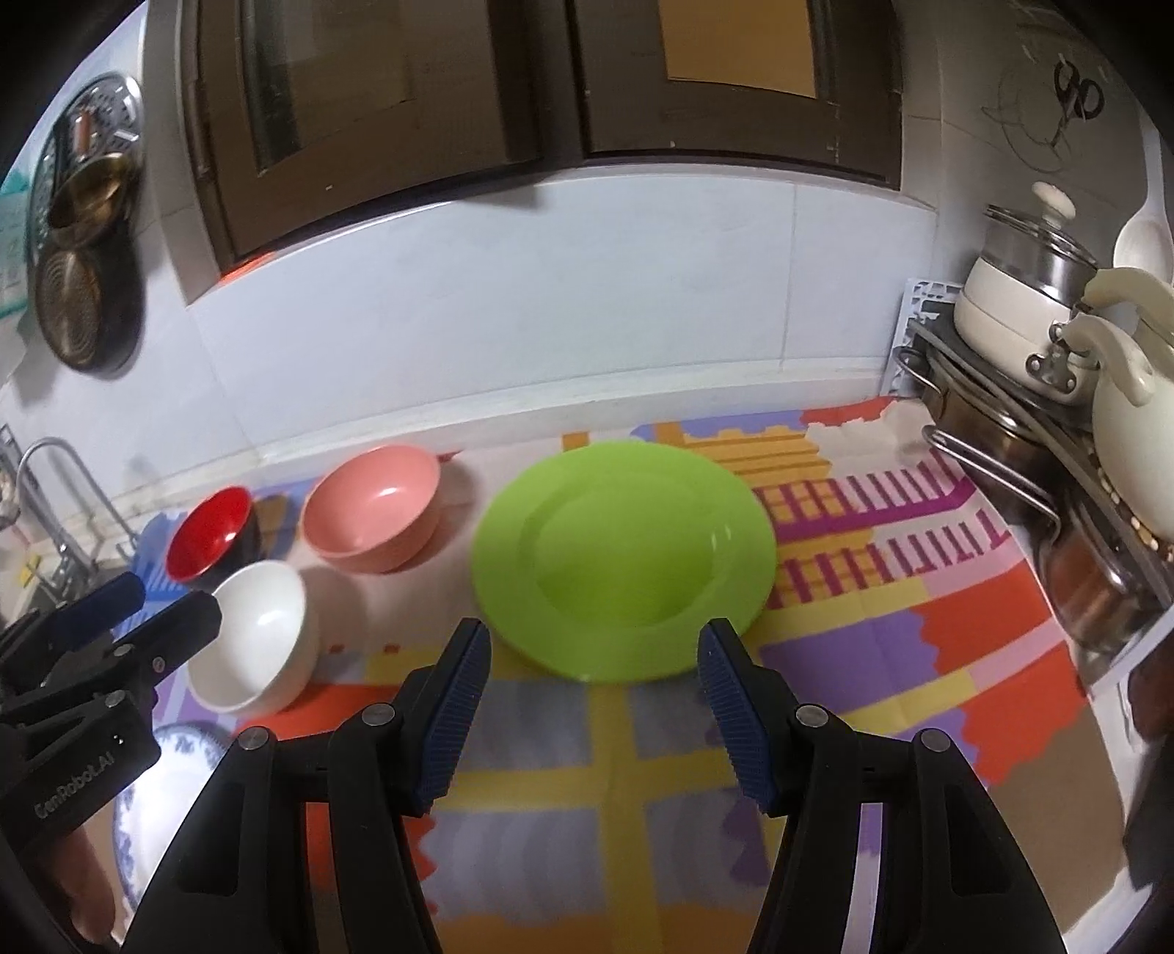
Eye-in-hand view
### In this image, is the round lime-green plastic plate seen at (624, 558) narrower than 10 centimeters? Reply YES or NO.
NO

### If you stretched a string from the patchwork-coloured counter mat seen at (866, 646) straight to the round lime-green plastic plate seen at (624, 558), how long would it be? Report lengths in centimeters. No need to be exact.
around 18 centimeters

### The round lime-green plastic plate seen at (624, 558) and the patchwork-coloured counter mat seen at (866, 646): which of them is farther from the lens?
the round lime-green plastic plate

